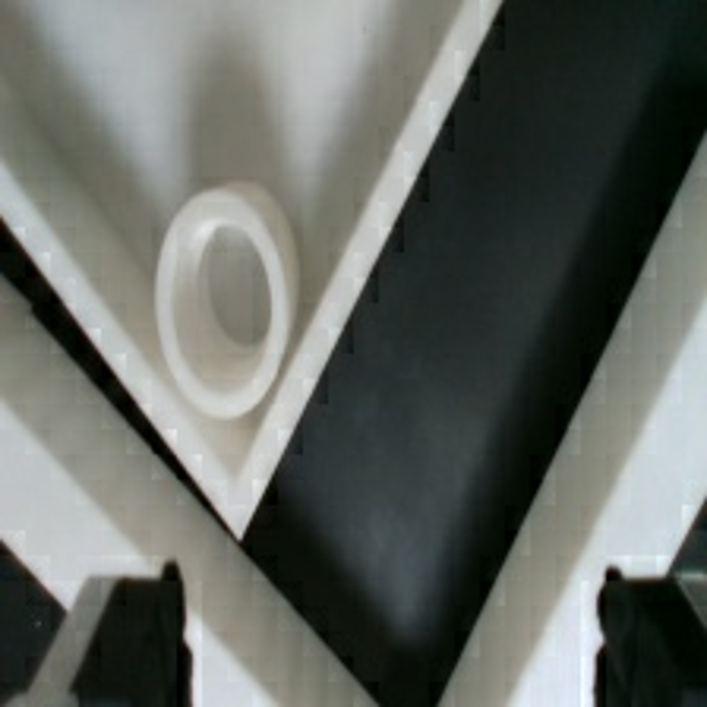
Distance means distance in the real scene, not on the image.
The distance of the point at (279, 216) from the point at (418, 449) is about 5.7cm.
Between the point at (490, 642) and the point at (648, 288), the distance is 7.3cm.
The point at (279, 216) is at a depth of 13.8cm.
From the lens, the point at (178, 386) is about 13.0cm away.
The scene depth at the point at (418, 449) is 15.3cm.
A straight line from the point at (452, 411) to the point at (635, 93) would be 7.2cm long.
By my estimate, the point at (452, 411) is 15.2cm from the camera.
